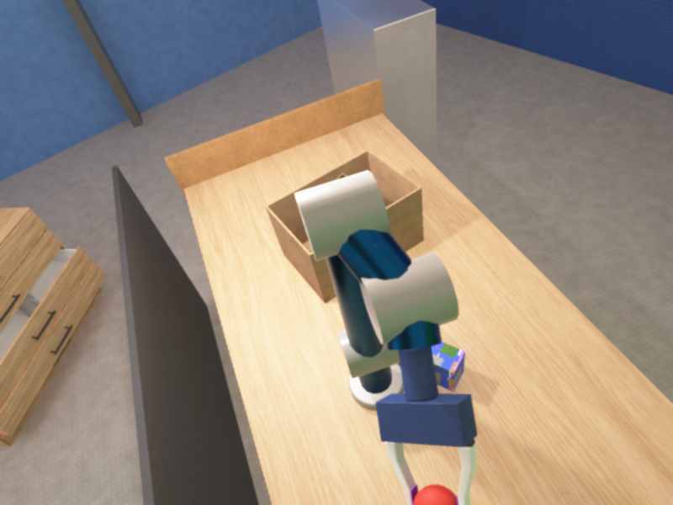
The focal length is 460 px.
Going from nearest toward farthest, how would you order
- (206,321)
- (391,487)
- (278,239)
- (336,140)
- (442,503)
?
(442,503) < (391,487) < (278,239) < (336,140) < (206,321)

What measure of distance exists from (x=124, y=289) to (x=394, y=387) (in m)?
0.78

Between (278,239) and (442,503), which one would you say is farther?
(278,239)

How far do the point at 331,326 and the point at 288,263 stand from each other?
11.71 inches

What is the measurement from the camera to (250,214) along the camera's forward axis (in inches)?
66.65

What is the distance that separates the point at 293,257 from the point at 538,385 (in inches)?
29.65

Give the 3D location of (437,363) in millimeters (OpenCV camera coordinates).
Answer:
(236, 257, 1070)

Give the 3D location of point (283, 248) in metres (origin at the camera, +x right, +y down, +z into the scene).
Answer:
(-0.171, -0.012, 1.474)

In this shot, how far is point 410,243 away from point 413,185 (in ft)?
0.64

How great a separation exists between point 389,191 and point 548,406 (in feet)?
2.50

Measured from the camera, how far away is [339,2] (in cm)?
218.6

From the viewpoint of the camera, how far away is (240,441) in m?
1.83

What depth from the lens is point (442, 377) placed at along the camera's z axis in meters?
1.09

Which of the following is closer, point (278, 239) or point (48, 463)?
point (278, 239)

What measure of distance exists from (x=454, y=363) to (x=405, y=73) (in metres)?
1.50

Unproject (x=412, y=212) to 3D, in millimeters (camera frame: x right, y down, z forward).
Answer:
(223, -117, 1347)

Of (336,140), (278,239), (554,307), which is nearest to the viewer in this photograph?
(554,307)

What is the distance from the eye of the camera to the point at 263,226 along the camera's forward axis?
5.362 feet

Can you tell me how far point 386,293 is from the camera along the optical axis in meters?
0.63

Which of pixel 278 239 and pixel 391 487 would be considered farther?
pixel 278 239

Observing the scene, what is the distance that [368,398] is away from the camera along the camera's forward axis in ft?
3.64

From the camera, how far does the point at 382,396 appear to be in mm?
1107

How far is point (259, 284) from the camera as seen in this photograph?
4.784ft
